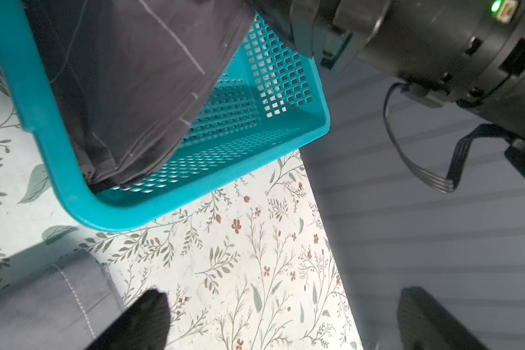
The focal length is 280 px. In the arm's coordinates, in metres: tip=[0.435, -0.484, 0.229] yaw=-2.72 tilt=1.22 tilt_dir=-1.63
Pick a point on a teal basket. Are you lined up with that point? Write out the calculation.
Teal basket: pixel (265, 112)
Spot straight below the gripper: (71, 306)
Gap right in the image ≈ 0.184 m
Gap up in the image ≈ 0.246 m
Image right, in the arm's axes = (cos(yaw), sin(yaw)) = (cos(-2.72), sin(-2.72)) = (-0.912, -0.409)
Image up, in the arm's axes = (-sin(yaw), cos(yaw)) = (0.409, -0.912)
Move = gap right · image right + gap up · image up = 0.184 · (-0.912, -0.409) + 0.246 · (0.409, -0.912) = (-0.067, -0.300) m
Target = tip + move = (0.435, -0.484) + (-0.067, -0.300) = (0.368, -0.784) m
Length of the move = √((-0.067)² + (-0.300)²) = 0.307 m
Lined up (within 0.02 m)? 0.307 ≥ 0.02, so no
